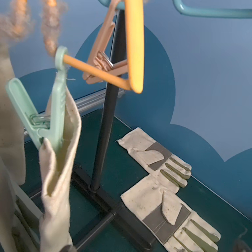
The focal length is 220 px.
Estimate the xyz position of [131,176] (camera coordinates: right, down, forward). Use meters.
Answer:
(0.019, 0.133, 0.638)

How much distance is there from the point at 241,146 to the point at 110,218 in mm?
398

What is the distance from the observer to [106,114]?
42.3cm

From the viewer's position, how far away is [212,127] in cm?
64.1

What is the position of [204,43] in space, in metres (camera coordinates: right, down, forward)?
(0.209, -0.201, 0.557)

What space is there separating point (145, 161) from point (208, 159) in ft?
0.68

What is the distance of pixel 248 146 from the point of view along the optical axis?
589 mm

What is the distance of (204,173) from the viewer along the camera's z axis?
2.367 ft

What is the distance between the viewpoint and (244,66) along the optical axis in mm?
512

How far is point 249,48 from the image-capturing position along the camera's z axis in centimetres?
48.8

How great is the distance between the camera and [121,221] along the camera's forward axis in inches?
20.42

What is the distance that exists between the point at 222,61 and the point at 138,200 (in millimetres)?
403

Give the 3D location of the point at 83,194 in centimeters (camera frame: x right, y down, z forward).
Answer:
(-10.1, 15.9, 57.3)

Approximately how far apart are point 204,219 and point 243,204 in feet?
0.59

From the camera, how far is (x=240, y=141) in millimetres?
598

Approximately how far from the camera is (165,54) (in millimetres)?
650

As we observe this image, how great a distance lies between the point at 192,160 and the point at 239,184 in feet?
0.53

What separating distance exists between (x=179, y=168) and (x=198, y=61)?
1.020 feet
